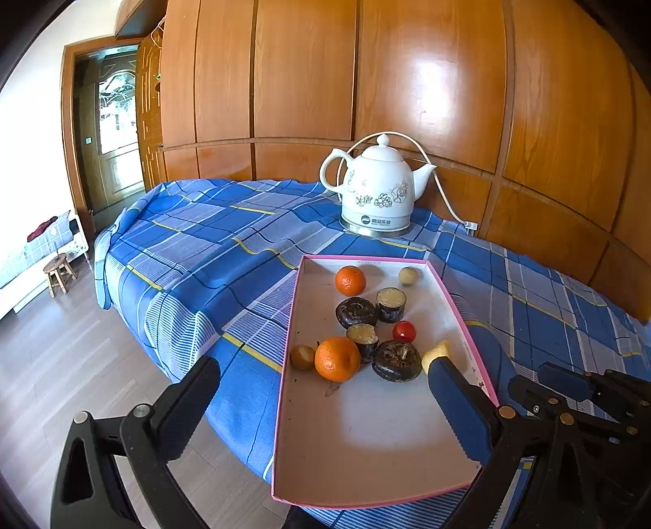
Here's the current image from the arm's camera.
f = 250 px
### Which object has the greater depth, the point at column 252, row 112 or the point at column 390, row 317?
Of the point at column 252, row 112 and the point at column 390, row 317, the more remote from the camera is the point at column 252, row 112.

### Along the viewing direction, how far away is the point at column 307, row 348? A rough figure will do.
The point at column 307, row 348 is at a depth of 23 centimeters.

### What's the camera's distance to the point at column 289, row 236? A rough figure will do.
The point at column 289, row 236 sits 44 centimeters from the camera.

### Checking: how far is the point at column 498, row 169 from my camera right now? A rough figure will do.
The estimated depth of the point at column 498, row 169 from the camera is 44 centimeters.

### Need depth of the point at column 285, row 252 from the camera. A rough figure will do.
The range from the camera to the point at column 285, row 252 is 40 centimeters.

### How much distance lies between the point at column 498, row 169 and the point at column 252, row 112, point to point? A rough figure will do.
The distance from the point at column 498, row 169 to the point at column 252, row 112 is 77 centimeters.

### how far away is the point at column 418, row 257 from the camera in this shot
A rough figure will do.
The image puts the point at column 418, row 257 at a depth of 40 centimeters.

